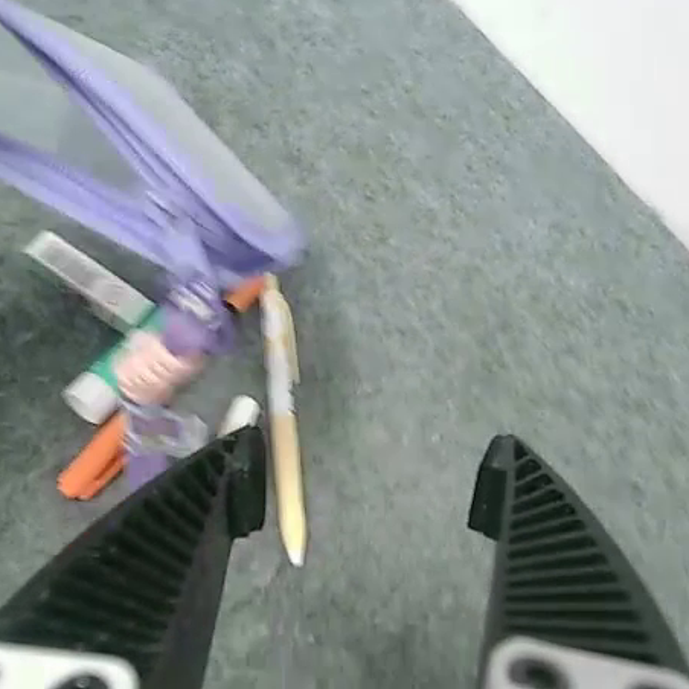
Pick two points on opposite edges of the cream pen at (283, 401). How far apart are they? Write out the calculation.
Real size ~ 14.2 cm
Edge pixels: (276, 279), (293, 565)
Size in the image = sqrt((293 - 276)**2 + (565 - 279)**2) = 287 px
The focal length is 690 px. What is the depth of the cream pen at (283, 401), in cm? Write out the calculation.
Distance from the camera = focal length * real size / size in the image = 690 * 14.2 / 287 = 34.1 cm
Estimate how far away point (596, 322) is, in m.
0.428
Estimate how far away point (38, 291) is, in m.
0.317
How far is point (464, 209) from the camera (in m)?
0.431
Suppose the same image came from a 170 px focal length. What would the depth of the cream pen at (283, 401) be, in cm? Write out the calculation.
Distance from the camera = focal length * real size / size in the image = 170 * 14.2 / 287 = 8.4 cm
